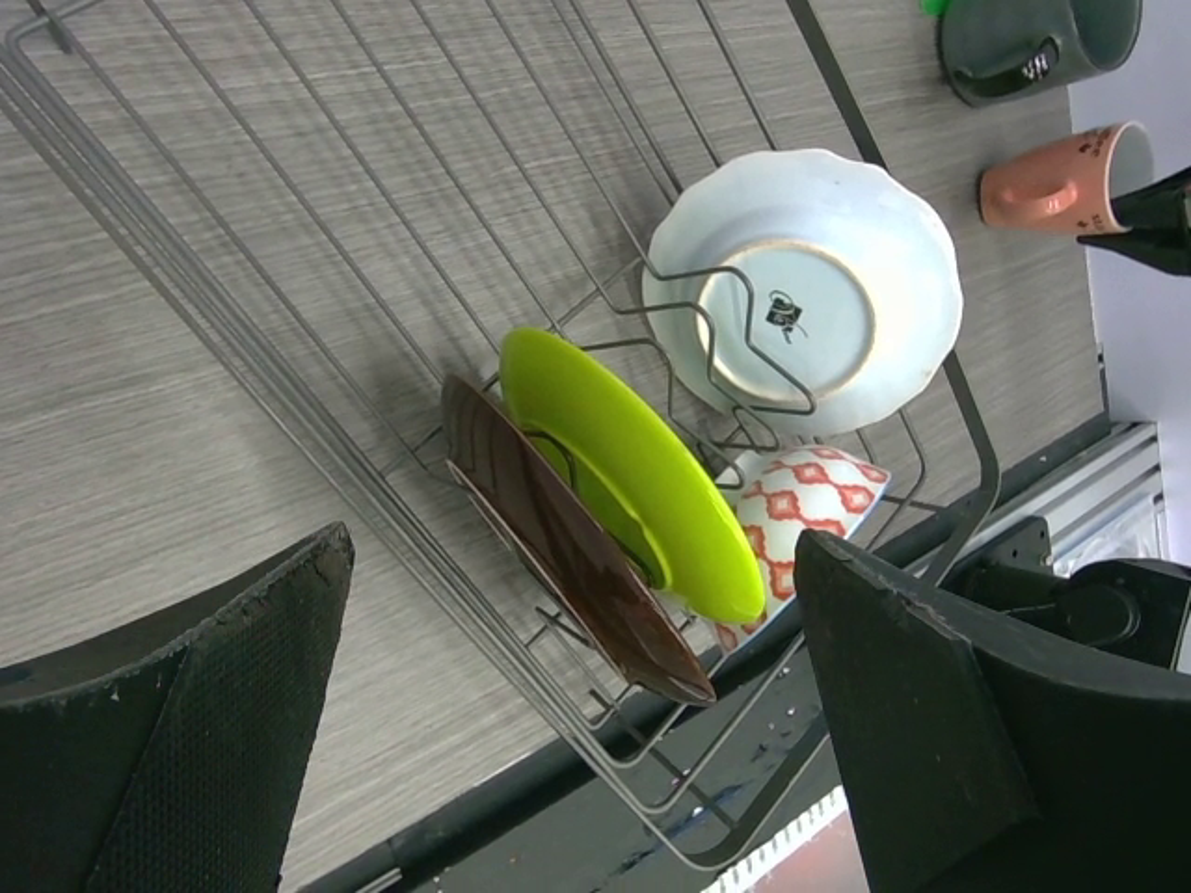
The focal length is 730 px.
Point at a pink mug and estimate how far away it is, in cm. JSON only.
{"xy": [1061, 186], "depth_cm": 46.3}
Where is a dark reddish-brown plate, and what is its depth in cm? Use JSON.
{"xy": [510, 479], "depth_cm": 24.2}
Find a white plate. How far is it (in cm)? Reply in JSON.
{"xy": [845, 255], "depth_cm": 30.6}
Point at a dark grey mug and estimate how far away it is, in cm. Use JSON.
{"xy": [1002, 47], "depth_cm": 45.6}
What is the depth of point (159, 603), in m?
0.283
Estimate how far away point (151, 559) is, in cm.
28.1
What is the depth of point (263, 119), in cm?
29.2
